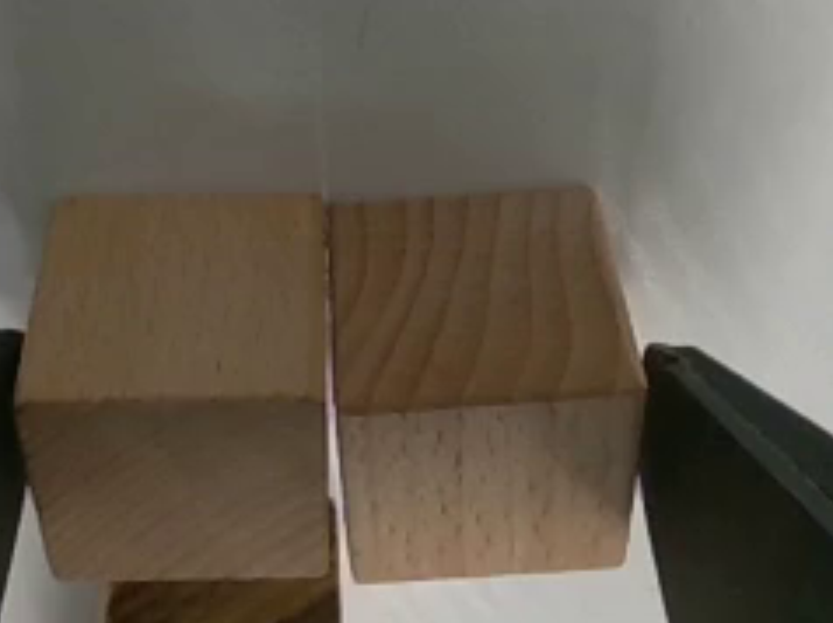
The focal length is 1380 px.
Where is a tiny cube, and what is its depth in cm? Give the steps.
Position in the image: (488, 369)
Edge pixels: (479, 198), (499, 572)
Span in the image = sqrt((499 - 479)^2 + (572 - 198)^2) = 375 px
Physical span ≈ 3.9 cm
Distance = focal length * physical span / span in the image = 1380 * 3.9 / 375 = 14.4 cm
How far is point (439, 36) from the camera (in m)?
0.138
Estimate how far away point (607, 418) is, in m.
0.132
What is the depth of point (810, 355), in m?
0.170
